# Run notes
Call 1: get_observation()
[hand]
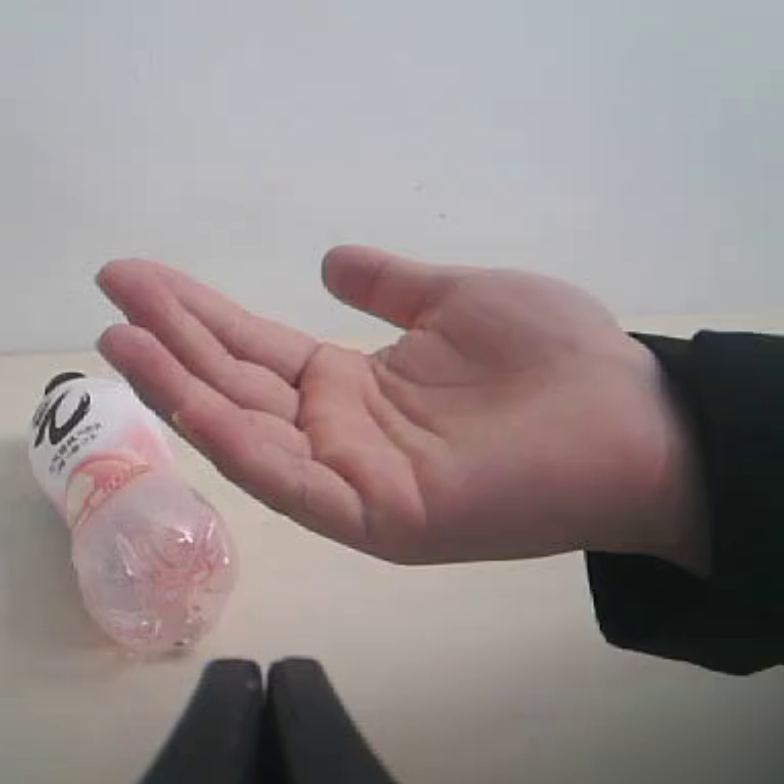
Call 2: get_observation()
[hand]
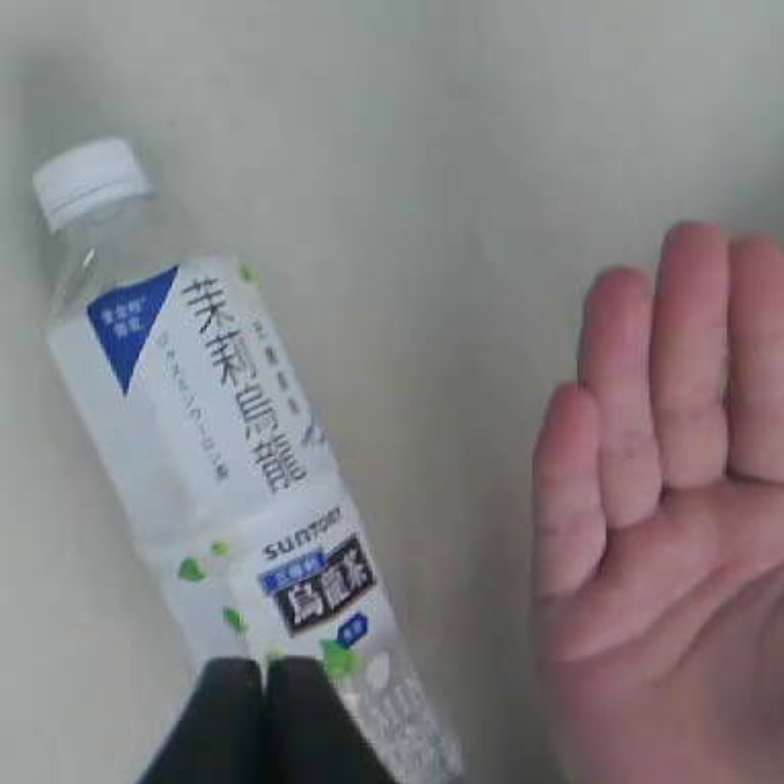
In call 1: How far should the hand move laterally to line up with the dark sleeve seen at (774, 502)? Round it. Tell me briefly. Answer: Maybe 12 cm to the right.
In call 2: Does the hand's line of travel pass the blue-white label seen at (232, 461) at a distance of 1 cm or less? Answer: no
